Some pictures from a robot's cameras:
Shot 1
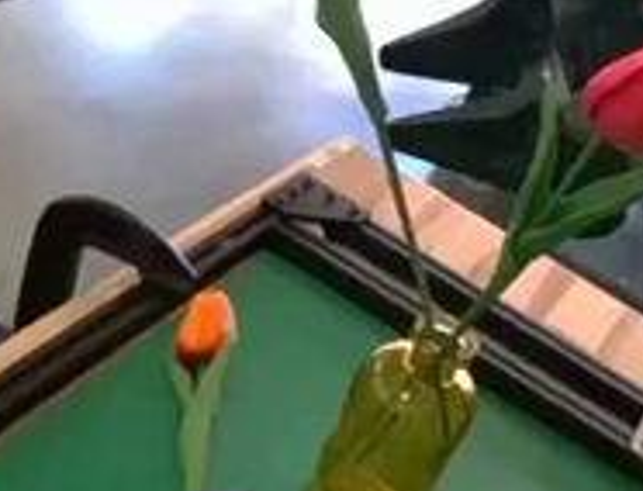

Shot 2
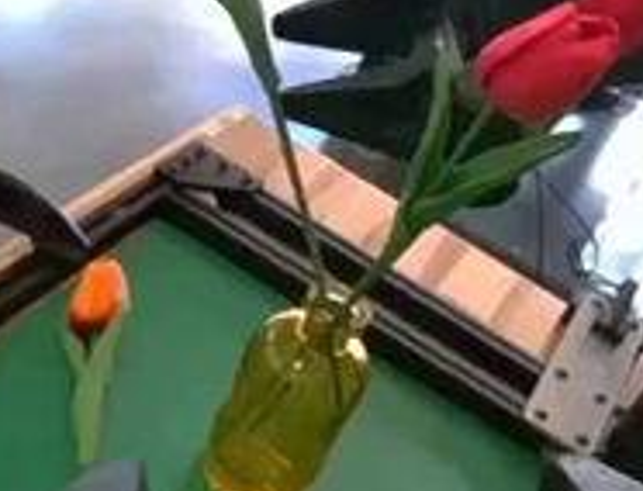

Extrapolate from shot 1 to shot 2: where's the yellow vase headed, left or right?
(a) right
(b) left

b

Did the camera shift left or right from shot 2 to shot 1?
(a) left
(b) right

a

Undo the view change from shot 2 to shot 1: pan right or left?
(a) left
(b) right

b

